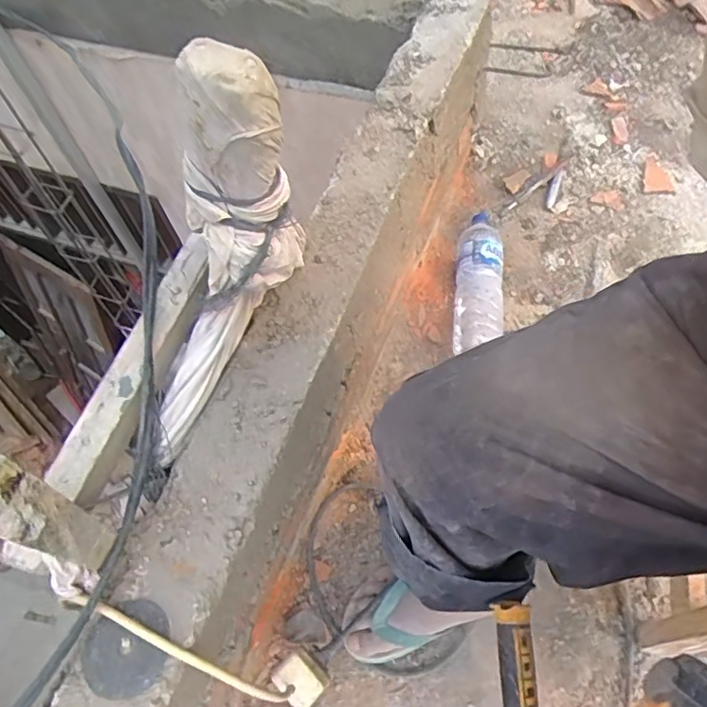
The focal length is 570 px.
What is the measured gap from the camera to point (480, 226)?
3.508ft

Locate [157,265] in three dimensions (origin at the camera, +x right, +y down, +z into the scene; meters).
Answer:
(-0.712, -0.319, 2.067)

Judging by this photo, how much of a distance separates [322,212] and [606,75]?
0.993m

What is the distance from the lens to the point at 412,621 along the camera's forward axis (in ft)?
2.492

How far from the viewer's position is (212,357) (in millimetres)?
613

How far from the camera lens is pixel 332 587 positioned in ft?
2.745

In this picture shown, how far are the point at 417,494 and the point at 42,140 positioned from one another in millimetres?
1626

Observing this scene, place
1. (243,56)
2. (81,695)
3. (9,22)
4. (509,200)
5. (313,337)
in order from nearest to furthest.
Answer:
(243,56), (81,695), (313,337), (509,200), (9,22)

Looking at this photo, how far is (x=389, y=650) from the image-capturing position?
0.771m

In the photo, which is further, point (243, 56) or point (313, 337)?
point (313, 337)

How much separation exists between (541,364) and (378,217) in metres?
0.439

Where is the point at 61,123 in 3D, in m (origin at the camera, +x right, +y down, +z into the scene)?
(-0.784, -0.617, 1.523)

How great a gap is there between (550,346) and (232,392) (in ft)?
1.265

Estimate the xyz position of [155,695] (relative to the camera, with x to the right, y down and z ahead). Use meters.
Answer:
(-0.175, 0.302, 0.502)

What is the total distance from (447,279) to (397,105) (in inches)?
13.67

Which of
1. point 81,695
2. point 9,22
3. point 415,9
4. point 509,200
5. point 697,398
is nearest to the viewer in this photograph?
point 697,398

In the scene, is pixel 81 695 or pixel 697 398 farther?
pixel 81 695

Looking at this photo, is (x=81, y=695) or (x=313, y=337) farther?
(x=313, y=337)

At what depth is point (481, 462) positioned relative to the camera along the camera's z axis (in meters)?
0.361

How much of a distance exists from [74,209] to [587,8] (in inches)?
64.40

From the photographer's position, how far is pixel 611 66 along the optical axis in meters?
1.372

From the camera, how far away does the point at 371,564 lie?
85.6 centimetres

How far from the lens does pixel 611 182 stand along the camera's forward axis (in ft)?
3.940
